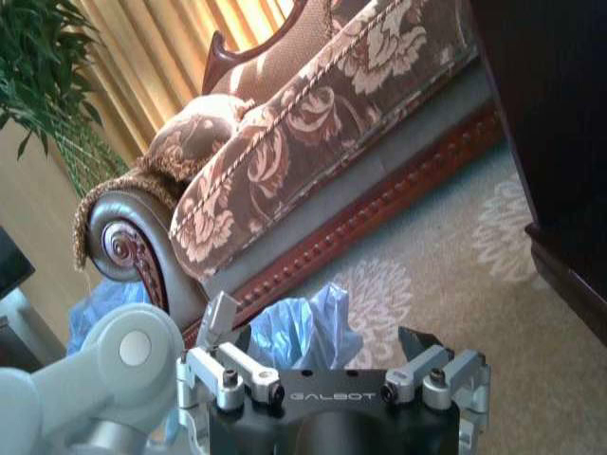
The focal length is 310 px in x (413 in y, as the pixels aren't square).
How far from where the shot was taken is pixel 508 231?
68.4 cm

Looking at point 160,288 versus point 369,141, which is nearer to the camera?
point 369,141

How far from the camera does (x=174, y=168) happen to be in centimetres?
102.0

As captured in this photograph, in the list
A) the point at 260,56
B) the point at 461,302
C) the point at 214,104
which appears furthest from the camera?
the point at 260,56

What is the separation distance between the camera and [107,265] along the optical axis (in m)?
1.058

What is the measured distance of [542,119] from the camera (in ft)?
1.550

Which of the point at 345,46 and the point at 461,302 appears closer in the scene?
the point at 461,302

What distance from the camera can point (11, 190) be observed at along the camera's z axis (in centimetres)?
210.1

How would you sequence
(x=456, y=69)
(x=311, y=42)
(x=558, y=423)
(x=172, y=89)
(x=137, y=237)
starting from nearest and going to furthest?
(x=558, y=423), (x=456, y=69), (x=137, y=237), (x=311, y=42), (x=172, y=89)

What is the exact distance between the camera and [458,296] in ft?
2.142

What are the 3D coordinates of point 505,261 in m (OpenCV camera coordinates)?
(0.412, 0.045, 0.637)

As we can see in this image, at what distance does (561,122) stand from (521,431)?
350 mm

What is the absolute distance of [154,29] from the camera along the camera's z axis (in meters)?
2.313

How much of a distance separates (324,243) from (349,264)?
0.463ft

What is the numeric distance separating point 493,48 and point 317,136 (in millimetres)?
425

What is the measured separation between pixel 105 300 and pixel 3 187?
4.243 ft

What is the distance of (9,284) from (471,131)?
100.62 inches

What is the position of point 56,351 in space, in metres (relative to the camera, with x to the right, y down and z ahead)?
(-1.684, 0.600, 2.056)

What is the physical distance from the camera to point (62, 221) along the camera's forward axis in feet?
7.476

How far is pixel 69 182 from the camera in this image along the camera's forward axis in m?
2.392

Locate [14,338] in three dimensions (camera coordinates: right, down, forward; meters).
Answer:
(-1.768, 0.484, 1.855)

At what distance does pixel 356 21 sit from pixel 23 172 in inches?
101.04

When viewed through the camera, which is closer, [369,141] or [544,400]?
[544,400]
